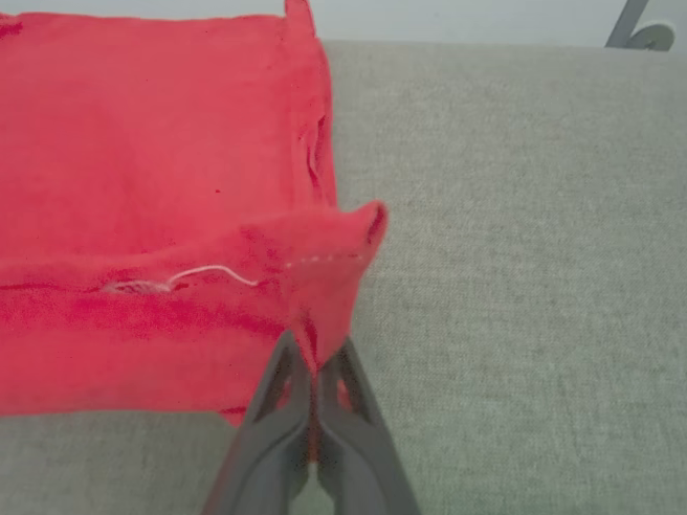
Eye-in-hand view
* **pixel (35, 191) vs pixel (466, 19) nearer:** pixel (35, 191)
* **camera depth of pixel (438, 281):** 19.2 centimeters
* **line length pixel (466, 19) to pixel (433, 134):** 27.2 centimeters
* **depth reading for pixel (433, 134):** 24.5 centimeters
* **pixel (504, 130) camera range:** 25.1 centimeters
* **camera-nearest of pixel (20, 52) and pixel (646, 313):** pixel (646, 313)
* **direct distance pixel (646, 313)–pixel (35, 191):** 22.9 centimeters
